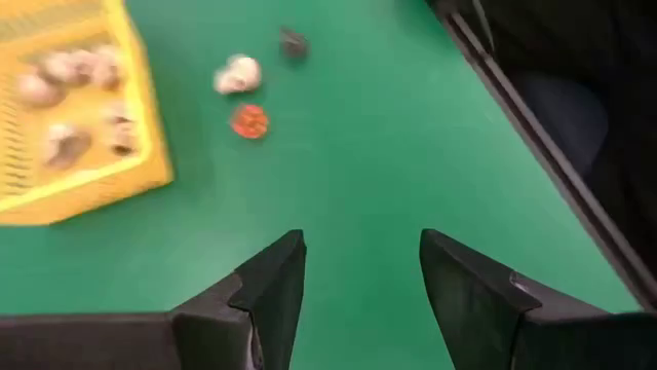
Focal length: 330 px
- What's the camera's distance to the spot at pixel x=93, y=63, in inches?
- 9.4 in
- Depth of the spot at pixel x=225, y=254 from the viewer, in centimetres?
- 20.6 cm
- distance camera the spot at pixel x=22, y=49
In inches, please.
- 9.5 in
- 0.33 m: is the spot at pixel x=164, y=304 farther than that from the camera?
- no
